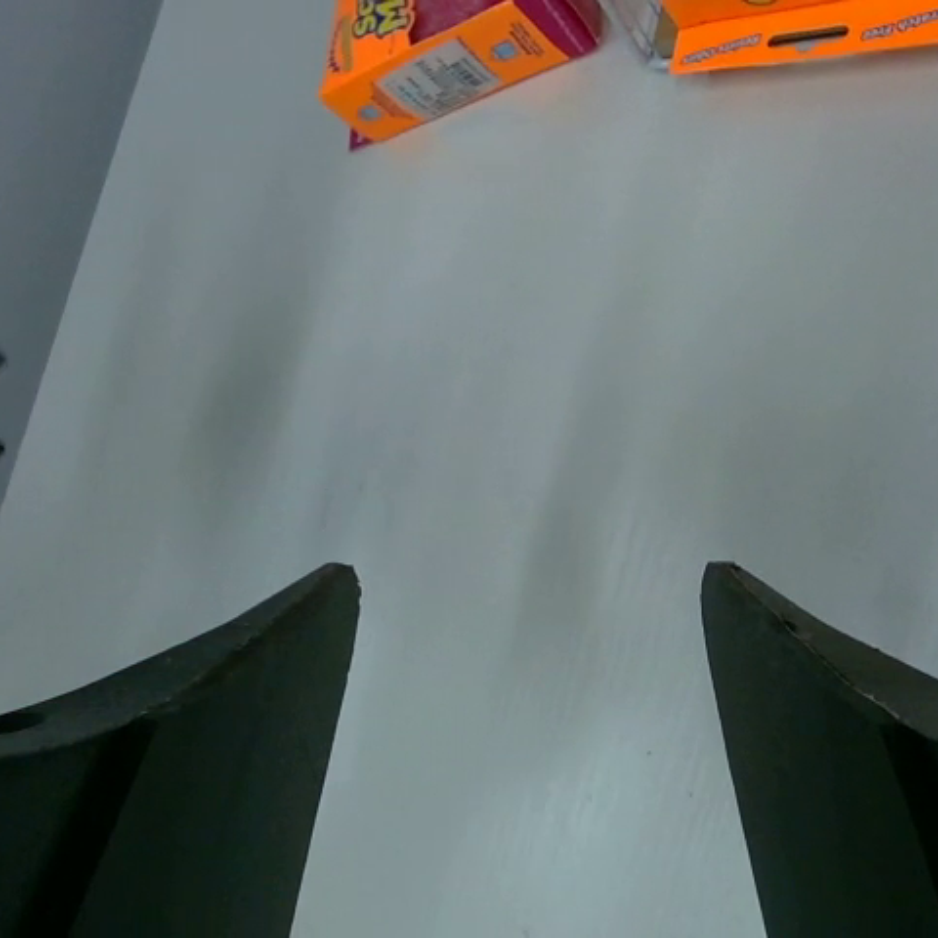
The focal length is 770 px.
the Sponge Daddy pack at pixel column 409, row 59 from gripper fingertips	11.0 inches
